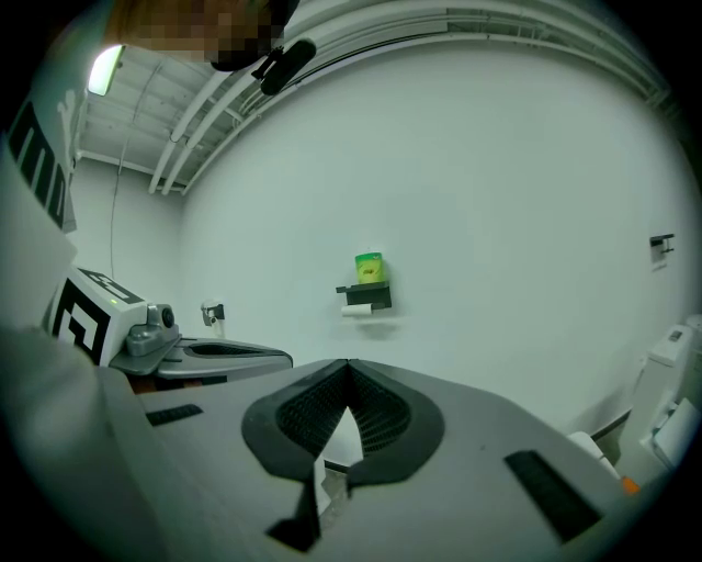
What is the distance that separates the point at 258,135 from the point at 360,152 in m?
0.952

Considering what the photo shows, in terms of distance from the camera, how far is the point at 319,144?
0.711 meters

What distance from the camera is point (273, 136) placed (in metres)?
0.861

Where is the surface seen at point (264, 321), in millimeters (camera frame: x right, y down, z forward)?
(-458, 236, 828)

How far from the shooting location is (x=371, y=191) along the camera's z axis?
1.989ft

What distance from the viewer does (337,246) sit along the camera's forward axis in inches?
26.10

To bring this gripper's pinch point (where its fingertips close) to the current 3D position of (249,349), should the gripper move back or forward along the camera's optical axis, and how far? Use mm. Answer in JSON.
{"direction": "forward", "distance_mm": 25}

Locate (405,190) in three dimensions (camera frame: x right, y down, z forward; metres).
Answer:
(0.205, -0.321, 0.554)

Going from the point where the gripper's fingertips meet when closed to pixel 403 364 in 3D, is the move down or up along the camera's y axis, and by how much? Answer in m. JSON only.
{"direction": "down", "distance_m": 0.268}

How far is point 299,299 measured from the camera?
734 millimetres

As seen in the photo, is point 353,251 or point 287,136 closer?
point 353,251

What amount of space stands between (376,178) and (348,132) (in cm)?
33.2

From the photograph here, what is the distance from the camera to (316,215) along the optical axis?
2.306ft

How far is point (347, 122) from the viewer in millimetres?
653

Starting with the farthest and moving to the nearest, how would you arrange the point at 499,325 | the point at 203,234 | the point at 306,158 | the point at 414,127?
the point at 203,234 → the point at 306,158 → the point at 414,127 → the point at 499,325

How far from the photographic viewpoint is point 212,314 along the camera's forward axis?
3.231 ft

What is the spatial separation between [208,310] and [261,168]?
105.8 centimetres

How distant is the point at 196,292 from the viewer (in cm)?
122.9

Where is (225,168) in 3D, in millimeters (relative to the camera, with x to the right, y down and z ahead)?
(-1087, -956, 1097)

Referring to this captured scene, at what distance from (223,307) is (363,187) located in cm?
118.7

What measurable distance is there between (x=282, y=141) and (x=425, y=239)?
103.4 centimetres

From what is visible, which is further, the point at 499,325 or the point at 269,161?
the point at 269,161

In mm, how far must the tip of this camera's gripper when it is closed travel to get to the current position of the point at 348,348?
581

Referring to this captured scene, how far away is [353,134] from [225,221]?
103.8cm

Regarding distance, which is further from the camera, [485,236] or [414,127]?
[414,127]

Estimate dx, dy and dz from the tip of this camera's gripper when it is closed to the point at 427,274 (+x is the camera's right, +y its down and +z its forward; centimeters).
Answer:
(26.9, -6.2, 42.3)

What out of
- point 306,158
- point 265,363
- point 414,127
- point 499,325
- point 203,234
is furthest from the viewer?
point 203,234
